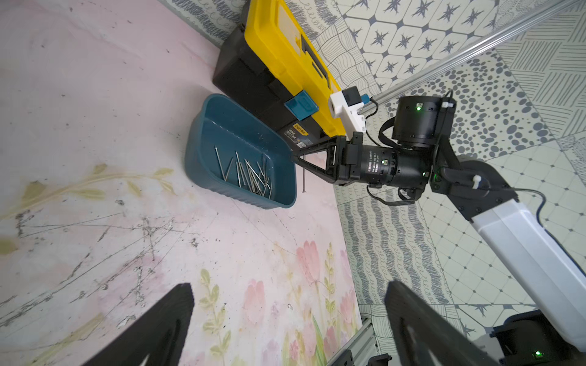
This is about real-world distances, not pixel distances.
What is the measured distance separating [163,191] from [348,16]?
57.4 centimetres

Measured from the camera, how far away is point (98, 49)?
0.960 ft

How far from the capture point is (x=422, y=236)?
0.677m

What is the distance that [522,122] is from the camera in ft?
1.887

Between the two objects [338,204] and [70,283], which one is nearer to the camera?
[70,283]

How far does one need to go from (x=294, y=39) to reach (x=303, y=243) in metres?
0.450

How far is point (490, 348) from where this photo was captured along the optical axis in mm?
304

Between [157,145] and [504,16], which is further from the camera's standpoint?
[504,16]

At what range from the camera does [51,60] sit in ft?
0.815

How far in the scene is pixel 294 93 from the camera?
445 millimetres

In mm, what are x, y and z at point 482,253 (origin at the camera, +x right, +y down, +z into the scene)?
(549, 201, 581)

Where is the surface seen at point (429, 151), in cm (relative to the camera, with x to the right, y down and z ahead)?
(20.0, -3.6, 29.3)

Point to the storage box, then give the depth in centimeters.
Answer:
(197,159), 30.2 centimeters

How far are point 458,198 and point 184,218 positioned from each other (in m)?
0.384

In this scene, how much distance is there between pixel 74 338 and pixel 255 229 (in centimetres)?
27.3

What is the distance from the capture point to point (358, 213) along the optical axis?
2.696 ft

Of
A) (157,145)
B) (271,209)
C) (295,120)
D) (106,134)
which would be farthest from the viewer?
(295,120)

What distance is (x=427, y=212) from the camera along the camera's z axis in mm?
679
